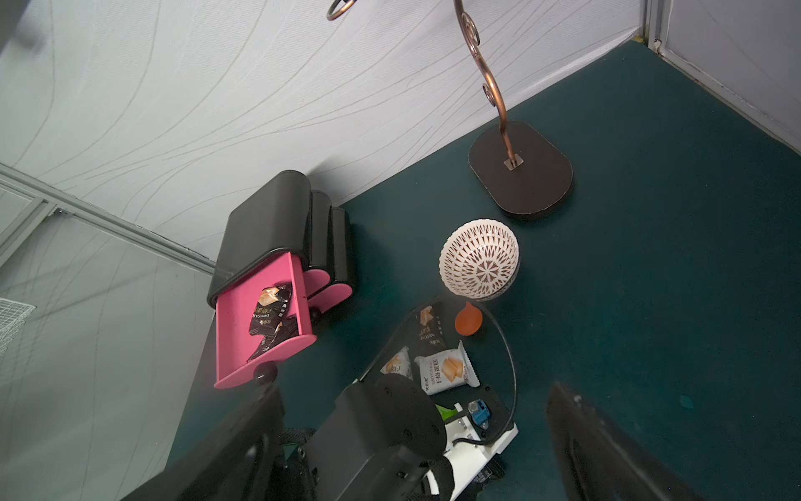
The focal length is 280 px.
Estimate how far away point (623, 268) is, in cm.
34.7
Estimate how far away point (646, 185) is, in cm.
38.0
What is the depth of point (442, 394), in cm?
38.4
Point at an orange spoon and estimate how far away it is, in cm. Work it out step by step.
Pixel: (468, 319)
Endpoints: (459, 333), (477, 308)
Apparent span = sqrt((477 - 459)^2 + (333 - 308)^2) = 31 px
Actual span ≈ 4.3 cm
Depth = focal length * actual span / apparent span = 280 * 4.3 / 31 = 38.8 cm
